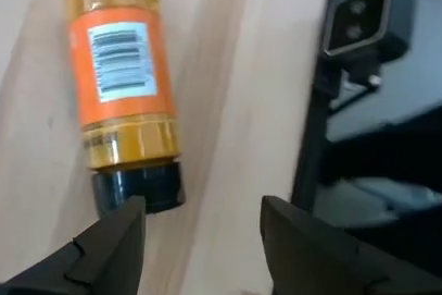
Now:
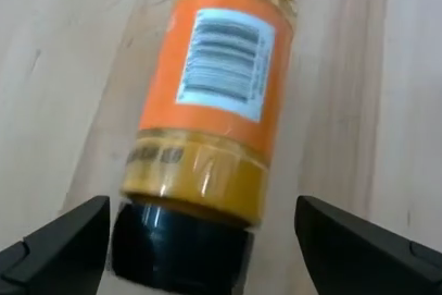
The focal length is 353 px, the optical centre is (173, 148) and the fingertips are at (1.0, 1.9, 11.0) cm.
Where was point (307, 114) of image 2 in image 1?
[183, 46]
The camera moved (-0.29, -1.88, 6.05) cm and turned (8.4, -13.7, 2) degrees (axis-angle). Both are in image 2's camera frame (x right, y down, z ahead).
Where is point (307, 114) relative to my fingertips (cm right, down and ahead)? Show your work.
Same point in image 1: (183, 46)
Lens distortion: small
With the camera's turn undone = (183, 46) rotated by (-8.4, 13.7, -2) degrees = (265, 96)
Shift in x = 265 - 307 = -42 px
Pixels from centre = 265 - 173 = 92 px
Depth = (focal length * move right - pixels from centre * move ahead) / shift = (353 * (-0.29) - 92 * 6.05) / (-42) = (-102.37 - 556.6) / (-42) = -658.97 / (-42) = 15.7 cm
Right of the camera = (x - centre x) * depth / focal length = (307 - 173) * 15.7 / 353 = 6.0 cm
Down from the camera = (y - centre y) * depth / focal length = (114 - 148) * 15.7 / 353 = -1.5 cm
From the fingertips = (right, down, depth) - fingertips = (6.0, -1.5, 15.7) - (1.0, 1.9, 11.0) = (5.0, -3.4, 4.7) cm
Between the fingers? no
